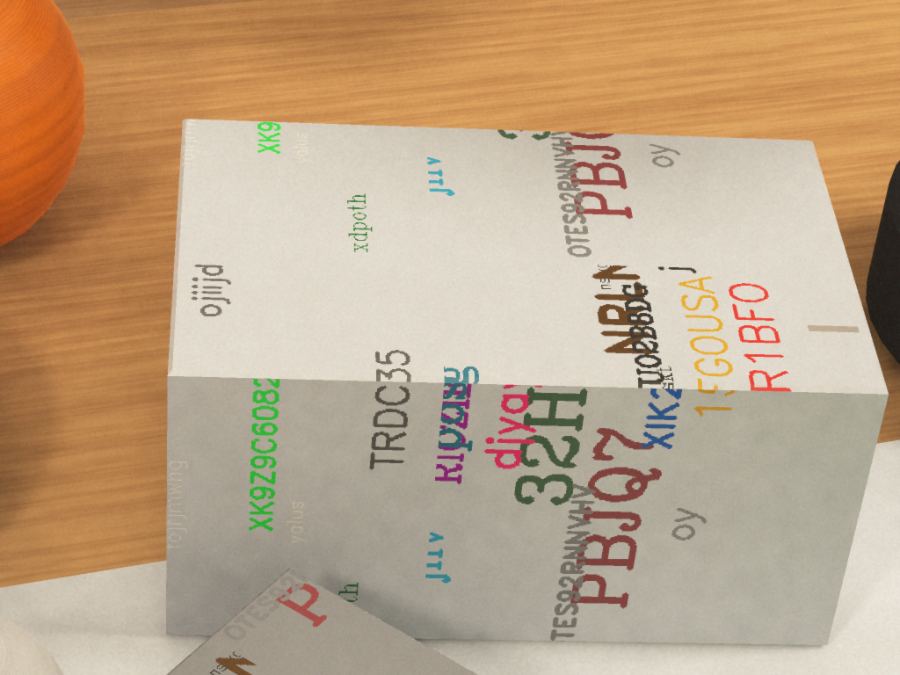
**Question:** the depth at the box at (515, 382)?
A. 42 centimetres
B. 20 centimetres
**Answer:** A

**Question:** Say the depth of the point at (317, 453).
A. 22 centimetres
B. 11 centimetres
C. 6 centimetres
D. 43 centimetres
**Answer:** D

**Question:** Does the point at (475, 486) fall at a range of less than 80 centimetres from the camera?
A. Yes
B. No
**Answer:** A

**Question:** Tell me the distance from the camera to the point at (346, 226).
A. 65 centimetres
B. 46 centimetres
**Answer:** B

**Question:** Camera-to-point at (292, 238) range?
A. 45 centimetres
B. 73 centimetres
**Answer:** A

